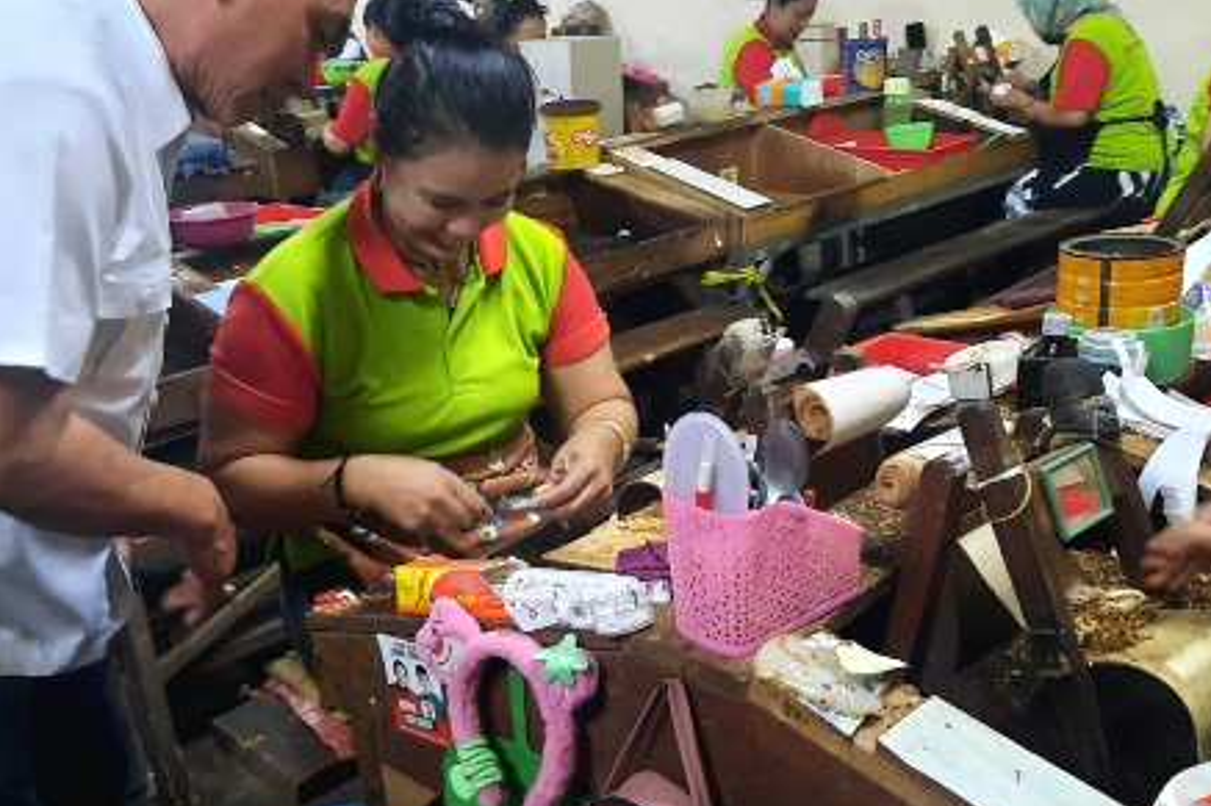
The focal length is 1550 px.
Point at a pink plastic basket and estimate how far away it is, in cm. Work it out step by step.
Location: (757, 571)
Endpoints: (672, 583), (857, 558)
Size in the image = √((857 - 672)² + (583 - 558)²) = 187 px
True size ≈ 18.2 cm
Distance from the camera = focal length · true size / size in the image = 1550 · 18.2 / 187 = 150.9 cm
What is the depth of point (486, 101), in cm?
195.2
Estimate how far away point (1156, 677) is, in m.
1.543
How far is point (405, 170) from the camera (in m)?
2.008
